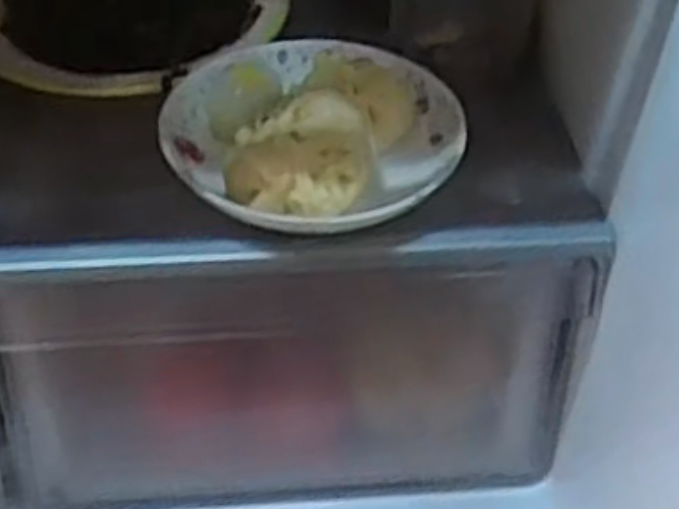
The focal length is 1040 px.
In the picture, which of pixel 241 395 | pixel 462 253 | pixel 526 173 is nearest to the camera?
pixel 462 253

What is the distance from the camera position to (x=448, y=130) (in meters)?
0.605

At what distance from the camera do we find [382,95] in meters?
0.597

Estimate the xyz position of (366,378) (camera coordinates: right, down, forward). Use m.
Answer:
(0.018, 0.083, 0.700)

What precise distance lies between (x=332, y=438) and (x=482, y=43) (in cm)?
28.2

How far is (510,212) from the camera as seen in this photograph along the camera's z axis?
0.618 m

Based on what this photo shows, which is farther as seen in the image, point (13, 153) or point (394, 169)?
point (13, 153)

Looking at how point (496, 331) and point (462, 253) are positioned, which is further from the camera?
point (496, 331)

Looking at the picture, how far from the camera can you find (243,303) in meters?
0.670

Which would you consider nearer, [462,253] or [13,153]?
[462,253]

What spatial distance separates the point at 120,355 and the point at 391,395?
0.598ft

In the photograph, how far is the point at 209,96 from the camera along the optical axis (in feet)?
2.040

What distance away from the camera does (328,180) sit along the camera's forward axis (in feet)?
1.790

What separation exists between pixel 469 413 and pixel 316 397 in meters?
0.103

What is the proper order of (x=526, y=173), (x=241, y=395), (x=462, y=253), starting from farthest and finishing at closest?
1. (x=241, y=395)
2. (x=526, y=173)
3. (x=462, y=253)

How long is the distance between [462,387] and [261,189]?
228 mm

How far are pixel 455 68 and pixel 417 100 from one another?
0.166 ft

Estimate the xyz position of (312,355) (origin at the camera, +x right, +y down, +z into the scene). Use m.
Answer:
(-0.018, 0.067, 0.691)

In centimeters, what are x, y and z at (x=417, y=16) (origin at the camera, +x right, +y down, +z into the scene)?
(5.0, -15.2, 66.4)

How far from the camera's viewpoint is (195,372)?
2.228ft

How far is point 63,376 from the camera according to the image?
0.650 meters

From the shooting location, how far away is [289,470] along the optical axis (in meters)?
0.725

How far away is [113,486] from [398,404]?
0.657 feet
